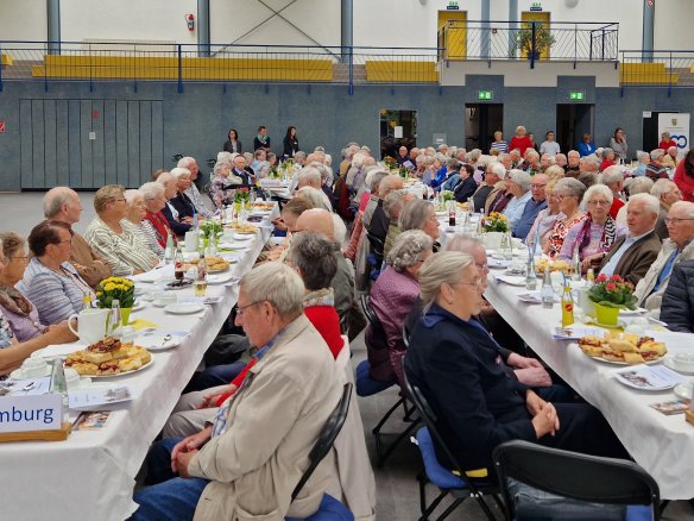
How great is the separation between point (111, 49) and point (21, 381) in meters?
20.8

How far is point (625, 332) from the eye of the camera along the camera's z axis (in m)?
4.05

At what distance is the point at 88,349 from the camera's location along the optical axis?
3601mm

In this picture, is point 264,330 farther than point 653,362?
No

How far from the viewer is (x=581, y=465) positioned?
104 inches

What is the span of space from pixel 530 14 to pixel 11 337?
70.8 feet

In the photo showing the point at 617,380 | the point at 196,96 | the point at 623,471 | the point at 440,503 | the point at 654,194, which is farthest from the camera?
the point at 196,96

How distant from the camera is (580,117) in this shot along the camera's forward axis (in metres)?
23.2

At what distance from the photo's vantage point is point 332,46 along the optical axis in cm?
2289

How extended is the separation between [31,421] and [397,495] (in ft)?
6.63

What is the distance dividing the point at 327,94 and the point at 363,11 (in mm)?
2739

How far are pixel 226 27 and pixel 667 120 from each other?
1107 cm

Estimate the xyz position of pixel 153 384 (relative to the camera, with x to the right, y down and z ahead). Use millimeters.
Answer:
(-700, 451, 3411)

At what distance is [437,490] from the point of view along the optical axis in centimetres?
437

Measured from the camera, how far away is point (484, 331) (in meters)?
3.51

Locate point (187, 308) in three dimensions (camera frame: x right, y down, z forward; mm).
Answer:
(-804, 242, 4732)

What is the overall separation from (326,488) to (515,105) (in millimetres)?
20456

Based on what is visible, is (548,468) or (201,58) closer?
(548,468)

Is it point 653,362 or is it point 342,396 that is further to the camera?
point 653,362

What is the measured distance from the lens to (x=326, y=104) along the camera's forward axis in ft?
73.9

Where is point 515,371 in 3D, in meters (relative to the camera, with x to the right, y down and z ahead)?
(0.76, 0.50, 4.21)

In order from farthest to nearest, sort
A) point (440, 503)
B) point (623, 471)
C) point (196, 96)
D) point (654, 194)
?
point (196, 96) > point (654, 194) > point (440, 503) > point (623, 471)

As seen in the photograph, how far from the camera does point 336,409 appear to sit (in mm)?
2939
